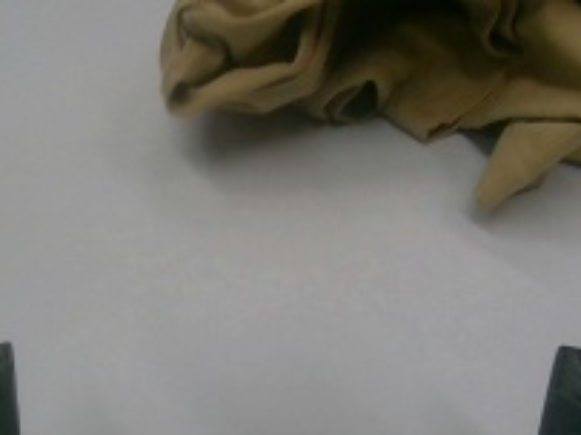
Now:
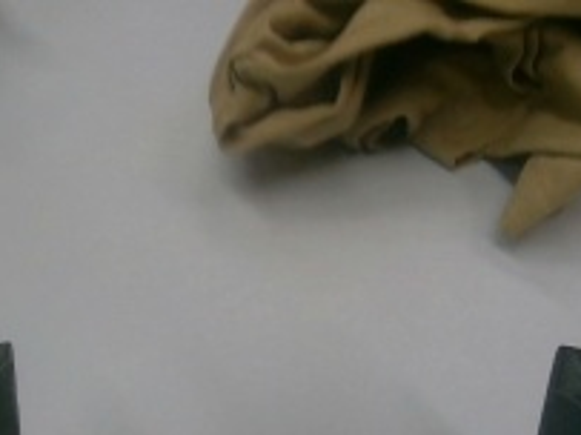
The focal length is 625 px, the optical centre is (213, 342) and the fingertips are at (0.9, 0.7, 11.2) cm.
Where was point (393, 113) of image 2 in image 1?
[361, 78]
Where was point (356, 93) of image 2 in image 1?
[318, 51]
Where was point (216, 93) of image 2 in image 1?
[166, 52]
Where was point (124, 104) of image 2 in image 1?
[75, 72]
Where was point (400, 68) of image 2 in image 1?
[369, 31]
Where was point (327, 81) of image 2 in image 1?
[285, 35]
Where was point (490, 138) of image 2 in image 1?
[466, 108]
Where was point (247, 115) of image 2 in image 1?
[198, 75]
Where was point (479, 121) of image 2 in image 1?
[454, 90]
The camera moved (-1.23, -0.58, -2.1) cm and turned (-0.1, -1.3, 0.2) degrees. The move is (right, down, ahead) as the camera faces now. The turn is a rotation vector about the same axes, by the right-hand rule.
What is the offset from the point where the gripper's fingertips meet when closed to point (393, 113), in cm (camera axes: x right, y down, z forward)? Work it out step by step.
Same point in image 1: (361, 78)
Lens distortion: small
Corrected for the turn = (361, 78) rotated by (0.1, 1.3, -0.2) degrees = (375, 75)
Parallax in y = 75 − 113 = -38 px
Pixels from centre = 75 − 342 = -267 px
Depth = (focal length × move down − pixels from centre × move ahead) / parallax = (625 × (-0.58) − (-267) × (-2.1)) / (-38) = (-362.5 − 560.7) / (-38) = -923.2 / (-38) = 24.3 cm
Right of the camera = (x − centre x) × depth / focal length = (393 − 213) × 24.3 / 625 = 7.0 cm
Down from the camera = (y − centre y) × depth / focal length = (113 − 342) × 24.3 / 625 = -8.9 cm
Offset = (right, down, depth) − fingertips = (7.0, -8.9, 24.3) − (0.9, 0.7, 11.2) = (6.1, -9.6, 13.1) cm
Between the fingers? no
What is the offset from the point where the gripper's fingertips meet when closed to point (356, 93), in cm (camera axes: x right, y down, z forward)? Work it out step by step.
Same point in image 1: (318, 51)
Lens distortion: small
Corrected for the turn = (318, 51) rotated by (0.1, 1.3, -0.2) degrees = (332, 48)
Parallax in y = 48 − 93 = -45 px
Pixels from centre = 48 − 342 = -294 px
Depth = (focal length × move down − pixels from centre × move ahead) / parallax = (625 × (-0.58) − (-294) × (-2.1)) / (-45) = (-362.5 − 617.4) / (-45) = -979.9 / (-45) = 21.8 cm
Right of the camera = (x − centre x) × depth / focal length = (356 − 213) × 21.8 / 625 = 5.0 cm
Down from the camera = (y − centre y) × depth / focal length = (93 − 342) × 21.8 / 625 = -8.7 cm
Offset = (right, down, depth) − fingertips = (5.0, -8.7, 21.8) − (0.9, 0.7, 11.2) = (4.1, -9.4, 10.6) cm
Between the fingers? no
